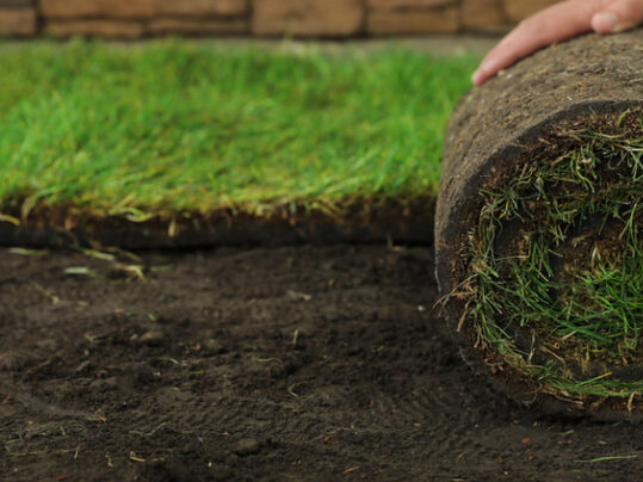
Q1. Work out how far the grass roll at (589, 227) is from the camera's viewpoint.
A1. 36.2 inches

